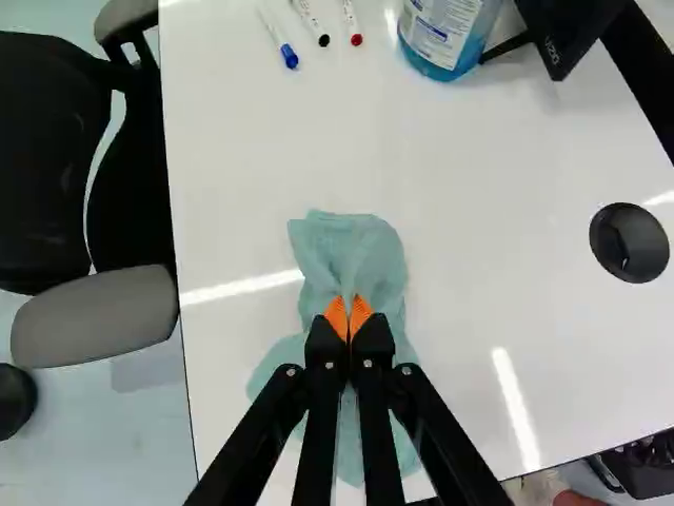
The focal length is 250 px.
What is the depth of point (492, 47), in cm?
32.4
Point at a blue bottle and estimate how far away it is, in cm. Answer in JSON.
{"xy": [443, 34], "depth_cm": 26.6}
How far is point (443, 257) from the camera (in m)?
0.276
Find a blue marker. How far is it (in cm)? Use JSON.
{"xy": [289, 55], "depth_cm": 32.4}
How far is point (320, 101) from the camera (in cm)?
32.5
